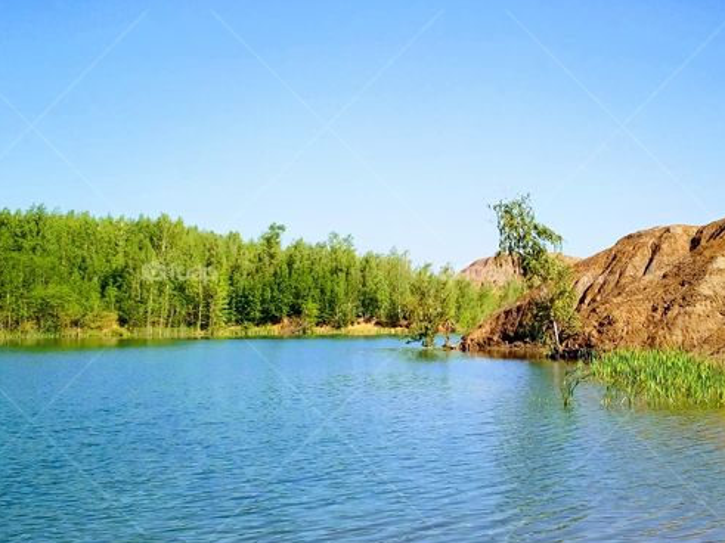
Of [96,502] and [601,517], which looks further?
[96,502]

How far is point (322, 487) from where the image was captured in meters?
23.4

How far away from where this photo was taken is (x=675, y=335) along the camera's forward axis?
6691 cm

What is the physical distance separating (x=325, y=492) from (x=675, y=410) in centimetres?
1947

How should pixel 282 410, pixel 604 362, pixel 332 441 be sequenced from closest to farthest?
pixel 332 441, pixel 282 410, pixel 604 362

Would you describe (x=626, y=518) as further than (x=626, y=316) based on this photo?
No

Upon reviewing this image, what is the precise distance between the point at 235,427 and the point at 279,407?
6.86 m

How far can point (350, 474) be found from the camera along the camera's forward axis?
25.2 metres

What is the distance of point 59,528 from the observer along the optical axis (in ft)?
64.8

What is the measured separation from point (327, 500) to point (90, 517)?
5334 mm

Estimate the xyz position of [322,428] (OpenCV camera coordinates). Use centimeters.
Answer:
(-149, 615, 3516)

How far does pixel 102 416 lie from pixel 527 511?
25.4 meters

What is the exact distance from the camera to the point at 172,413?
41387 mm

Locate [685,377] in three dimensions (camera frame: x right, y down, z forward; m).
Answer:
(15.38, 5.04, 40.87)

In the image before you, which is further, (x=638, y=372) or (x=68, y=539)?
(x=638, y=372)

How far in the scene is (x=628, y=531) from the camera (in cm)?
1744

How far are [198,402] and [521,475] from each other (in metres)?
26.1

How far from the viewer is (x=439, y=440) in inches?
1227

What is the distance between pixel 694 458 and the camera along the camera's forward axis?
994 inches

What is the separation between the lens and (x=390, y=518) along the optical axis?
774 inches

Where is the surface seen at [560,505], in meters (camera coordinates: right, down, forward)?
(4.59, 5.40, 20.26)

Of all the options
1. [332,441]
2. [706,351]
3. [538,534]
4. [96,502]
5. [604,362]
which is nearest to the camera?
[538,534]

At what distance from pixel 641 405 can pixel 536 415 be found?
5.43 meters
